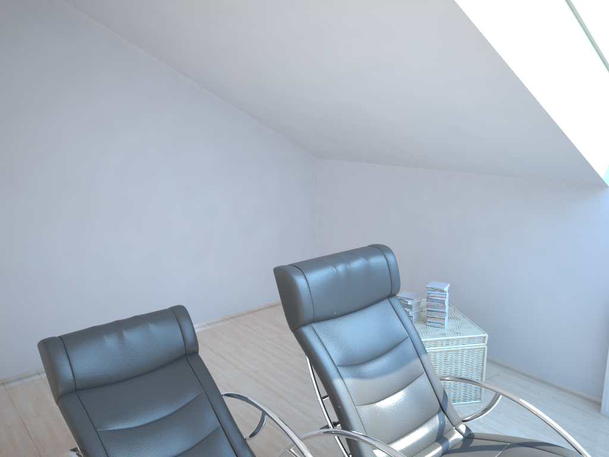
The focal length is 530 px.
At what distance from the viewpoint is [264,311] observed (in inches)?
212

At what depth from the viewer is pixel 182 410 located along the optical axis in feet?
8.40

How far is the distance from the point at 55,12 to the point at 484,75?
305cm

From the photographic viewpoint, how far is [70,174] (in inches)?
159

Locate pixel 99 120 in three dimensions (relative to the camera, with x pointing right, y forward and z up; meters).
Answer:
(-1.60, 4.12, 0.84)

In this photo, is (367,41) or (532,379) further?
(532,379)

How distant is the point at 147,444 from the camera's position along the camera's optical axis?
239cm

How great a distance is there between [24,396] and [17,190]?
4.89ft

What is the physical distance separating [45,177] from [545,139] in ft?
11.3

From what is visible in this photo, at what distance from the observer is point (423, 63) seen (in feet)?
8.96

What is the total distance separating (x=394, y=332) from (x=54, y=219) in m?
2.75

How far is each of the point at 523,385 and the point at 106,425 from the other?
2.96 m

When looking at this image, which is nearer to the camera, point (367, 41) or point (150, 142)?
point (367, 41)

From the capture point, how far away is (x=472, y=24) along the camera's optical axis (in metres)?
2.24

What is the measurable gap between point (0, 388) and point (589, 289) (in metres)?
4.29

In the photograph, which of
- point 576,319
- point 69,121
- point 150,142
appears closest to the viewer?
point 576,319

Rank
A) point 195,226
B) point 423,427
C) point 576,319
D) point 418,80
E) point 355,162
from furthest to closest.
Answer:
1. point 355,162
2. point 195,226
3. point 576,319
4. point 418,80
5. point 423,427

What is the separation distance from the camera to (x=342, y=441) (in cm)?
326

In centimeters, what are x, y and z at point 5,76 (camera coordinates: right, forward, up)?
(-208, 367, 106)

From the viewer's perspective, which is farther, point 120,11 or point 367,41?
point 120,11

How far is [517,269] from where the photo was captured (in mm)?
3985

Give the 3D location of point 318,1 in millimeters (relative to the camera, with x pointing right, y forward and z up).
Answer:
(67, 2522, 1085)

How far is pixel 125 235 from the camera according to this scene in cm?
441
